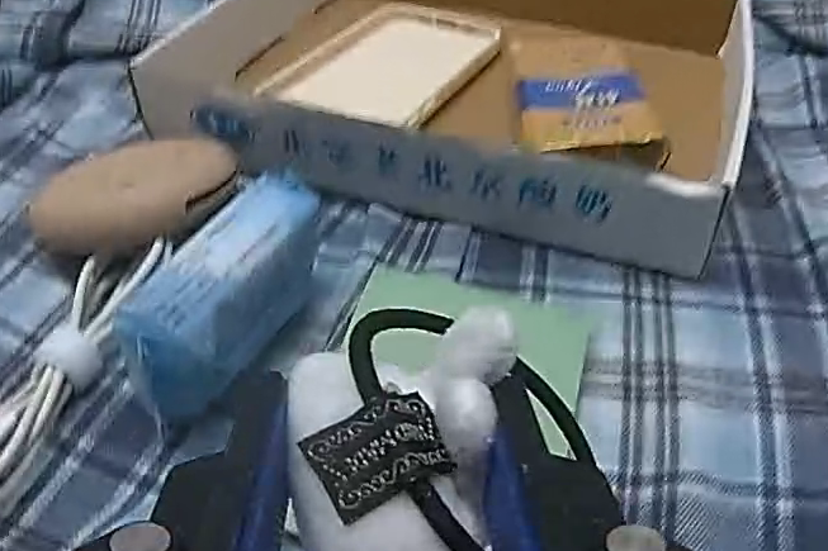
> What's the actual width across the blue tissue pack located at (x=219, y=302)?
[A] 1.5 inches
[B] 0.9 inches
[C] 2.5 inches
[A] 1.5 inches
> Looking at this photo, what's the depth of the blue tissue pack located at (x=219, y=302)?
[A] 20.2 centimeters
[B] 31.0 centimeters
[A] 20.2 centimeters
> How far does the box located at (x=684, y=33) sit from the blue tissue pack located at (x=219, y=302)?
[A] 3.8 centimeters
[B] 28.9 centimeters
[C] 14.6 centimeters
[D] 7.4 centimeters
[B] 28.9 centimeters
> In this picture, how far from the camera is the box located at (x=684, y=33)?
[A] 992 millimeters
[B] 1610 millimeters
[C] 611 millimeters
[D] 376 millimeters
[D] 376 millimeters
